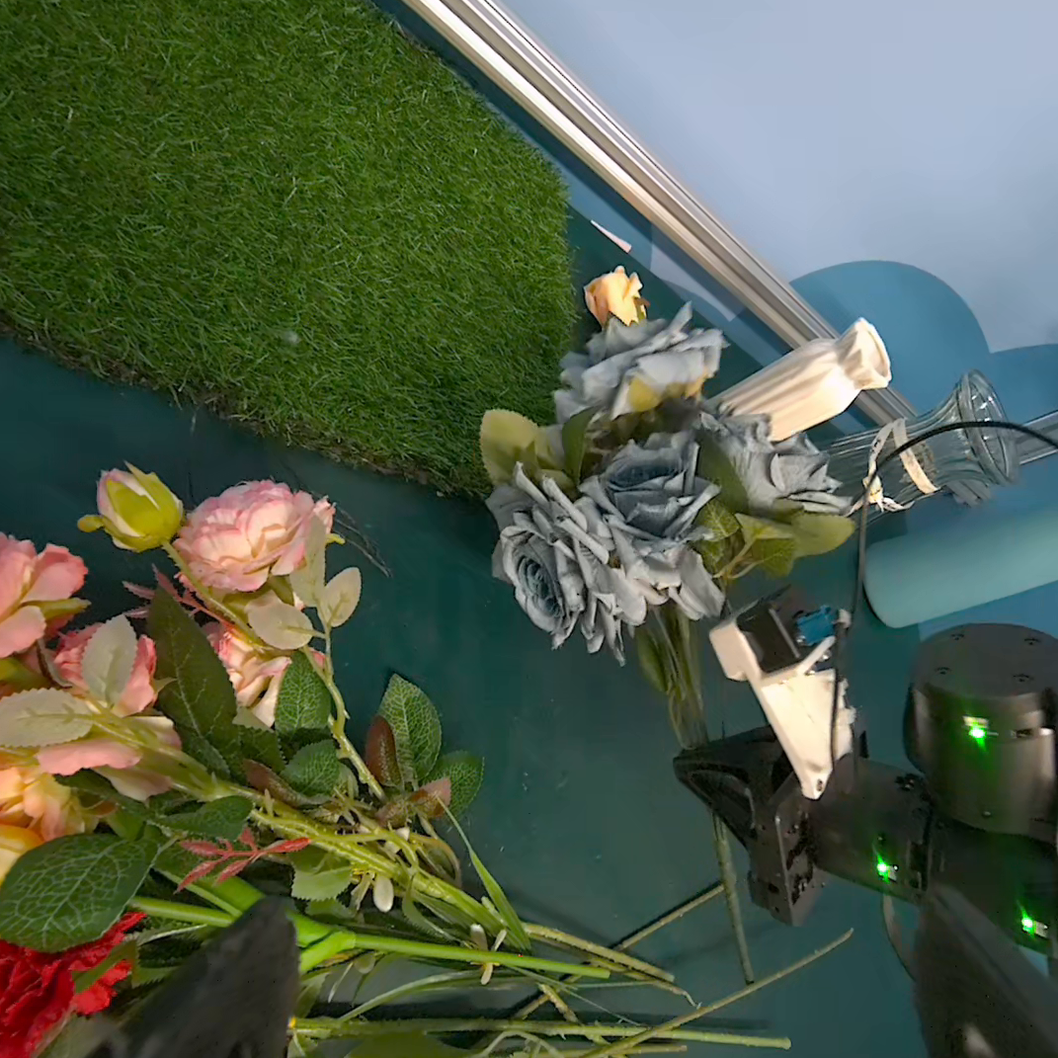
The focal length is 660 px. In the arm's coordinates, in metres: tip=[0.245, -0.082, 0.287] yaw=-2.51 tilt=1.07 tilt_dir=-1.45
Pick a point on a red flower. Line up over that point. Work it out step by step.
Red flower: pixel (15, 989)
Where the gripper would land: (211, 862)
Error right in the image ~ -0.047 m
Error up in the image ~ -0.032 m
Image right, in the arm's axes = (cos(yaw), sin(yaw)) = (cos(-2.51), sin(-2.51)) = (-0.807, -0.590)
Image up, in the arm's axes = (-sin(yaw), cos(yaw)) = (0.590, -0.807)
Move = error right * image right + error up * image up = -0.047 * (-0.807, -0.590) + (-0.032) * (0.590, -0.807) = (0.019, 0.054) m
Target = tip + move = (0.245, -0.082) + (0.019, 0.054) = (0.264, -0.028) m
Distance to move = sqrt(0.019**2 + 0.054**2) = 0.057 m
Lined up already (within 0.02 m)? 0.057 >= 0.02, so no
